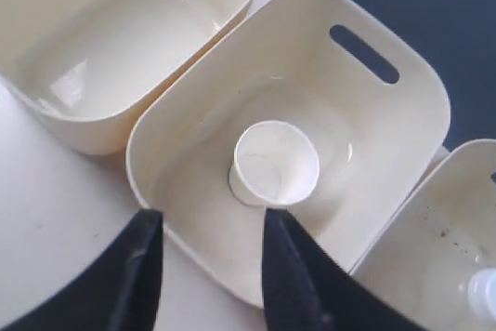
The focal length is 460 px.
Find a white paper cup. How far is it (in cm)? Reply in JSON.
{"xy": [276, 166], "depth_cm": 47.2}
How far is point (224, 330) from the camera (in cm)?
41.7
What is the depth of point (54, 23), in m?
0.473
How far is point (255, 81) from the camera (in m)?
0.497
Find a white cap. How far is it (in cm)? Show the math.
Position in the image: (492, 286)
Edge pixels: (492, 269), (492, 324)
Span in the image = 324 − 269 = 55 px
True span ≈ 3.5 cm
Depth = focal length × true span ÷ span in the image = 460 × 3.5 ÷ 55 = 29.3 cm
